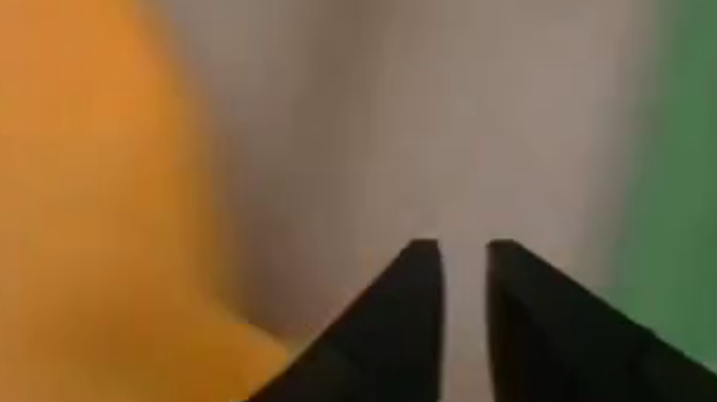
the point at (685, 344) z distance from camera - 8.2 in.
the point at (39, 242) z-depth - 7.4 in.
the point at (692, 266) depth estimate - 8.3 in.
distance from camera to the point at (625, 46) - 7.9 in.
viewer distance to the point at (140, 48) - 7.7 in.
